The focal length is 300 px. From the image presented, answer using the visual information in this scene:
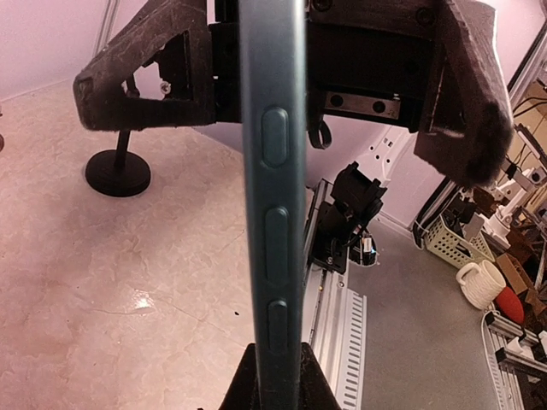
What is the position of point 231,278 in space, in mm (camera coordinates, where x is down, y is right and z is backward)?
(98, -59, -400)

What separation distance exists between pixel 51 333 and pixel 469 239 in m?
0.971

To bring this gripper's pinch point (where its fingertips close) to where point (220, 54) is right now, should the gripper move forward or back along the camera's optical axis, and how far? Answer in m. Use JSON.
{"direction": "forward", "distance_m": 0.030}

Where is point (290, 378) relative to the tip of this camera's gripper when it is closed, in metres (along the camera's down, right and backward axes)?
(-0.011, 0.002, 0.032)

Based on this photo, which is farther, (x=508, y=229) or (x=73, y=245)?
(x=508, y=229)

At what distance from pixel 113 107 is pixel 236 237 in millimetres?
402

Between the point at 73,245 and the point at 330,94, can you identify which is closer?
the point at 330,94

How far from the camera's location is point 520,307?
1.409 meters

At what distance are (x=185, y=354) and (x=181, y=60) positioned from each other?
28.8cm

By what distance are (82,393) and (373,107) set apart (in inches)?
12.67

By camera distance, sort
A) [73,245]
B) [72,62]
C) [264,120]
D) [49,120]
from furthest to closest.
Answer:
[72,62] → [49,120] → [73,245] → [264,120]

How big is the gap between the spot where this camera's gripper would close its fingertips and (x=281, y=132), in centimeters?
7.9

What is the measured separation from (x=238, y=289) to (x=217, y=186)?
0.734 feet

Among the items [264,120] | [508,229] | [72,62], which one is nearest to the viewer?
[264,120]

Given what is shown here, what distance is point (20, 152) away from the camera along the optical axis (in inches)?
14.84

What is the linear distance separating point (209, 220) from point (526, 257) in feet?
12.869

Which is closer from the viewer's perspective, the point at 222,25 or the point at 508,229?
the point at 222,25

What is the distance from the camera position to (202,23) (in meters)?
0.106

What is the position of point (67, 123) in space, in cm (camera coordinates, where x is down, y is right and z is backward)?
(-16.5, -41.6, -49.2)

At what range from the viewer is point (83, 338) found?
244 mm

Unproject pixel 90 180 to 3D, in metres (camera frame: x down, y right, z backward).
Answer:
(-0.039, -0.285, -0.407)

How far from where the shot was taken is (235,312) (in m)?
0.360

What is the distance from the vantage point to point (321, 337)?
0.378 metres

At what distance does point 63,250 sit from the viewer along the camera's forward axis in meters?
0.306

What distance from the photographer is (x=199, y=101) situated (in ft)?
0.395

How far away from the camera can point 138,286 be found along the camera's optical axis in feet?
1.065

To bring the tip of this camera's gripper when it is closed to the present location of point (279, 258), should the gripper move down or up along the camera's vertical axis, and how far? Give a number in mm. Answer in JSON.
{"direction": "up", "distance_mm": 42}
